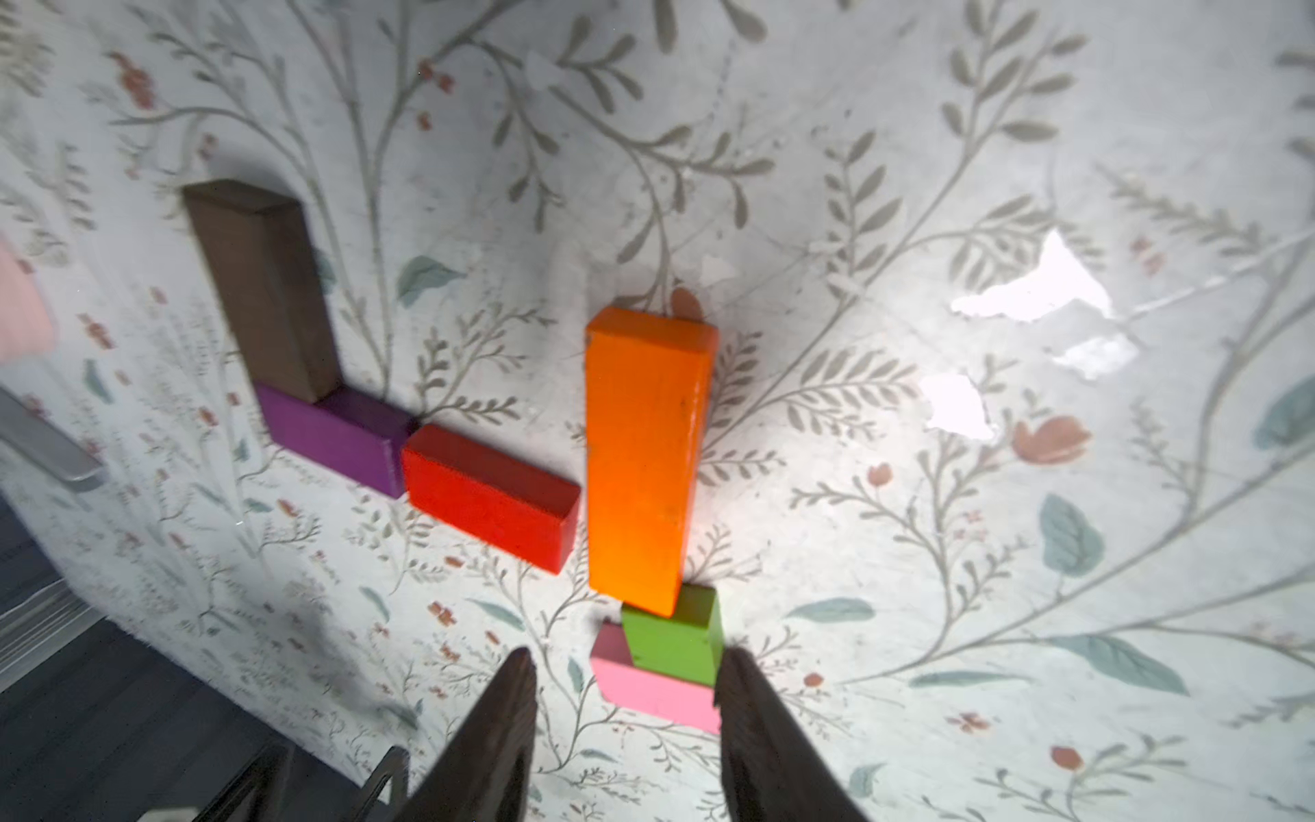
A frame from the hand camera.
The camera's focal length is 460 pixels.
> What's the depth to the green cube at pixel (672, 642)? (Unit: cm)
15.6 cm
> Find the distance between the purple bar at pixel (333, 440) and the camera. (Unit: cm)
16.7 cm
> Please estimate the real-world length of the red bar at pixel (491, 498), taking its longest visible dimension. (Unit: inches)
2.5 in
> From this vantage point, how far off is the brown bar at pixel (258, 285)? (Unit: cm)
13.9 cm
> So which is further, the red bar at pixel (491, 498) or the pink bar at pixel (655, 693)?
the pink bar
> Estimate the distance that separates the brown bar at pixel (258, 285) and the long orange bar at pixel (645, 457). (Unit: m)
0.127 m
